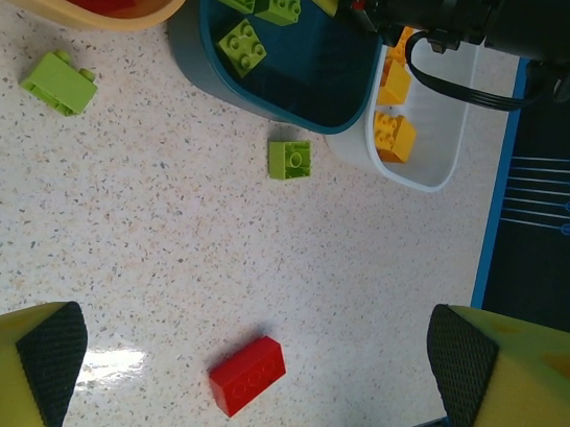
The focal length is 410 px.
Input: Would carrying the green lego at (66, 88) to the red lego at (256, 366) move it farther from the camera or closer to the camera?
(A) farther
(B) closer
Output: A
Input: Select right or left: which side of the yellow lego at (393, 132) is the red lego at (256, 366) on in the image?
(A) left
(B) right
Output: A
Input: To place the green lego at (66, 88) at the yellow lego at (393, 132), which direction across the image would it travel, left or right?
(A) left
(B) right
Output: B
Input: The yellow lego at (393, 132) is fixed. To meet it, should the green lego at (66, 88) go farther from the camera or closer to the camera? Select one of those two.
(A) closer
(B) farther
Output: B
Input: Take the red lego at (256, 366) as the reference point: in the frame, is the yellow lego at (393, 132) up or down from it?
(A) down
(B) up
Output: B
